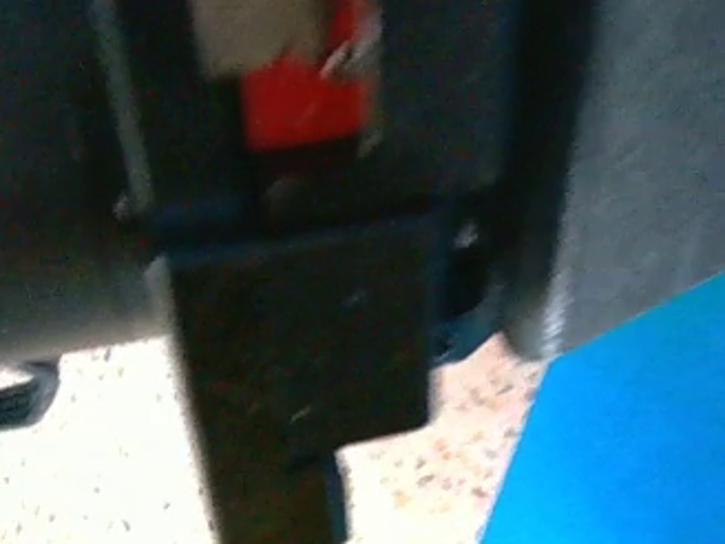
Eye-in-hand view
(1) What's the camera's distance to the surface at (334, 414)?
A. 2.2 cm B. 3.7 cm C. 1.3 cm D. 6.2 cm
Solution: D. 6.2 cm
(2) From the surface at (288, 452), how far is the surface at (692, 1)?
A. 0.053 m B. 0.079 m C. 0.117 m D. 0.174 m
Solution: A. 0.053 m
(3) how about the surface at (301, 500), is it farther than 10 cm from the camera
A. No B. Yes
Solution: A. No
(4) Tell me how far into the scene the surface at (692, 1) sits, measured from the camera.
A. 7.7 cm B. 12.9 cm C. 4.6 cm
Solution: A. 7.7 cm
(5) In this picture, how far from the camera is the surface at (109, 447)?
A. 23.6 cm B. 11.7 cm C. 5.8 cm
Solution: A. 23.6 cm
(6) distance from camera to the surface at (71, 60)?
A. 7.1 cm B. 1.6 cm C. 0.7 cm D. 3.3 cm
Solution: A. 7.1 cm
